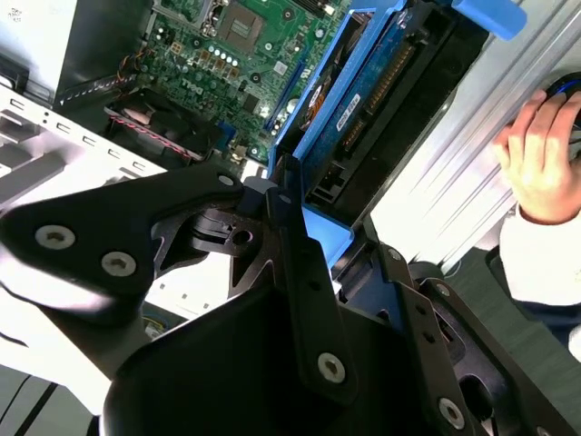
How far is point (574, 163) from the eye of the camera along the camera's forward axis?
1.381ft

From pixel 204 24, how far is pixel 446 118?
0.308 m

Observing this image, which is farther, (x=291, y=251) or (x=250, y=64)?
(x=250, y=64)

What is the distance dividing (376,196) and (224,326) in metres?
0.087

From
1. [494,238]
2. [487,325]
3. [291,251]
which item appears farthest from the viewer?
[487,325]

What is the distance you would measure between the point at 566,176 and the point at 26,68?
1.786 ft

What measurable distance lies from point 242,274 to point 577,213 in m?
0.518

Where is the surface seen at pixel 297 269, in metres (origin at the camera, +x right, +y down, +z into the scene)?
(0.002, 0.013, 0.087)

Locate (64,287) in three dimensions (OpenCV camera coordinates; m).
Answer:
(-0.039, 0.012, 0.061)

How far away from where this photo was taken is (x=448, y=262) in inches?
21.77

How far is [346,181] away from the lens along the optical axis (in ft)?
0.452

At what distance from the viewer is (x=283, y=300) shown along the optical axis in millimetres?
80

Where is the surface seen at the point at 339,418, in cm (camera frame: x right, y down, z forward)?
(0.9, 3.6, 6.4)

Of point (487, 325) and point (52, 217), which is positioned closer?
point (52, 217)

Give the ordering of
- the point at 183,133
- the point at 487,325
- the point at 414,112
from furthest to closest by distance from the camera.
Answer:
the point at 487,325, the point at 183,133, the point at 414,112

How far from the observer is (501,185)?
1.603 ft

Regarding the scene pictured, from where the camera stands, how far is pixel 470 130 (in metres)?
0.455

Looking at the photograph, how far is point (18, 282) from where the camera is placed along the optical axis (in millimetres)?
62

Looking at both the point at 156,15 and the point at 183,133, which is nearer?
the point at 183,133

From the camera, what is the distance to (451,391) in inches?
2.95

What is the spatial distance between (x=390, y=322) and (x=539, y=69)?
0.463 metres

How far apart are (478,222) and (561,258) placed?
12.3cm

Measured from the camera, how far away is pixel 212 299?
0.609 m
